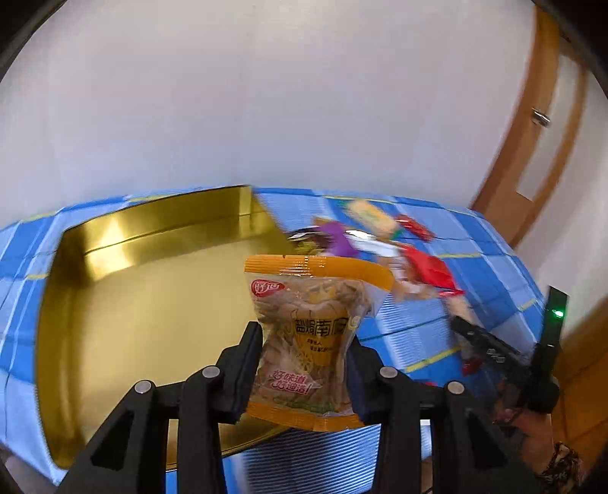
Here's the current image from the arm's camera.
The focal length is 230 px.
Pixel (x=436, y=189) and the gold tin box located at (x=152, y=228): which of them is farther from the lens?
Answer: Probably pixel (x=436, y=189).
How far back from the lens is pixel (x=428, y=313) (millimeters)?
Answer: Around 263 mm.
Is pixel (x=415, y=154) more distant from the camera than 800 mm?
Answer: No.
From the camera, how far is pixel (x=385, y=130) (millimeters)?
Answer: Roughly 387 mm from the viewpoint.
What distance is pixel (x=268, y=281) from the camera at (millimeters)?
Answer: Around 107 mm.
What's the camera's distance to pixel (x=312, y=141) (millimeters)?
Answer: Roughly 378 mm.
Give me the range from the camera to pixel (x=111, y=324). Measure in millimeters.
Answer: I'd estimate 171 mm.
